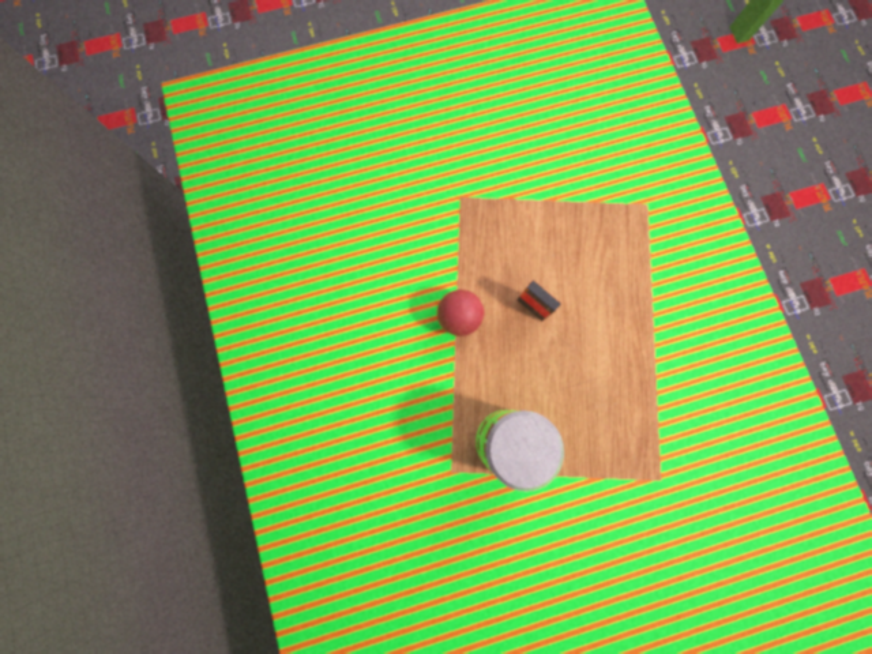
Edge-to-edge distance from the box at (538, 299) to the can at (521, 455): 115mm
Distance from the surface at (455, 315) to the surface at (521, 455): 166mm
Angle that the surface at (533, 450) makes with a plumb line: 90 degrees
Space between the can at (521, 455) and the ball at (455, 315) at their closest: 95mm
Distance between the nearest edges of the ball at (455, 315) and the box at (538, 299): 47mm
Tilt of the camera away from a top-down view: 10 degrees
